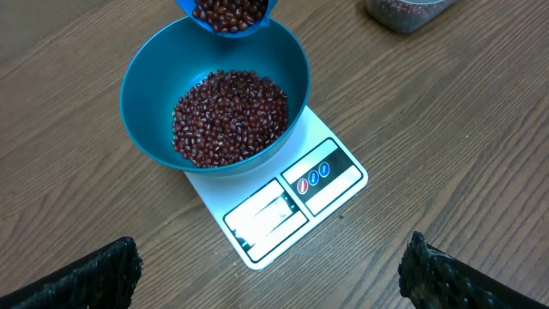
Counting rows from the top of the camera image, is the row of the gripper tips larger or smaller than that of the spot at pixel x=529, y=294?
The row number is smaller for the gripper tips.

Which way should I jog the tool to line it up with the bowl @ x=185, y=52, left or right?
In the photo, the bowl @ x=185, y=52 is found to the left of the gripper.

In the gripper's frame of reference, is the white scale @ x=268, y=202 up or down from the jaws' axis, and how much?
The up/down move of the end effector in its own frame that lines it up with the white scale @ x=268, y=202 is 95 mm down.

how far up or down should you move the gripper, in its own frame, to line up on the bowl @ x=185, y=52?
The gripper-frame vertical offset from the gripper line to the bowl @ x=185, y=52 comes out to 40 mm up.

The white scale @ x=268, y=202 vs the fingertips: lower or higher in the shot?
In the shot, the white scale @ x=268, y=202 appears higher than the fingertips.

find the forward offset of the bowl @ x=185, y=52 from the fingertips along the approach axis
In the gripper's forward direction, the gap from the tips to the bowl @ x=185, y=52 measures 239 mm.

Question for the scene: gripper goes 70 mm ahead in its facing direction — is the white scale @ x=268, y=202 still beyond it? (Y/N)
Y

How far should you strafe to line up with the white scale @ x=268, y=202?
The off-center distance of the white scale @ x=268, y=202 from the gripper centerline is 7 mm to the left.

